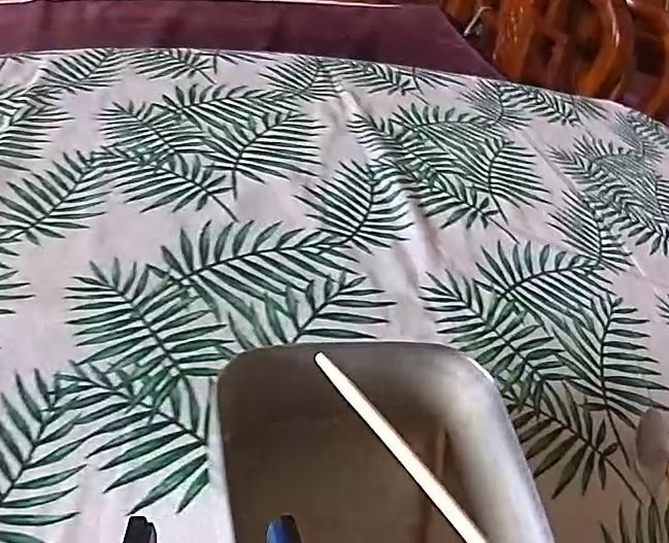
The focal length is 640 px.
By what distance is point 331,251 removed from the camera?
1.309 feet

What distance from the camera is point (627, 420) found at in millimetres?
348

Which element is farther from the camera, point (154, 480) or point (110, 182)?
point (110, 182)

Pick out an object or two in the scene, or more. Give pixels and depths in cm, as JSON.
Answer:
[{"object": "purple undercloth", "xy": [61, 19], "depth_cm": 93.4}, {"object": "grey metal tray", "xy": [514, 462], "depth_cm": 24.4}]

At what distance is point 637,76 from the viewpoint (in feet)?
3.048

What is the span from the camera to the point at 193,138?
0.471 m

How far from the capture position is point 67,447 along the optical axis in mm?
256

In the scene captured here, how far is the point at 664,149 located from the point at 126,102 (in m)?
0.622

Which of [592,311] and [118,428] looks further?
[592,311]

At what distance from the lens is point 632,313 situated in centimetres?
43.0

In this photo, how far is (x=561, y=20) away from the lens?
2.992ft

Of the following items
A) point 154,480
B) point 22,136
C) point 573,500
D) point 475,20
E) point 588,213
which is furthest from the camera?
point 475,20

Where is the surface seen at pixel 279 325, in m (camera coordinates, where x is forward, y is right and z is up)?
(0.341, -0.029, -0.029)

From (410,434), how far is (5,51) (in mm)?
849

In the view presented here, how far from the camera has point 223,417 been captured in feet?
0.820

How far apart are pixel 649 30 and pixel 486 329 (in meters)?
0.767

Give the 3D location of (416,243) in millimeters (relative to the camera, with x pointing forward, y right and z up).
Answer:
(424, 55, 19)

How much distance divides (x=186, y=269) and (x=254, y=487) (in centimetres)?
14.7
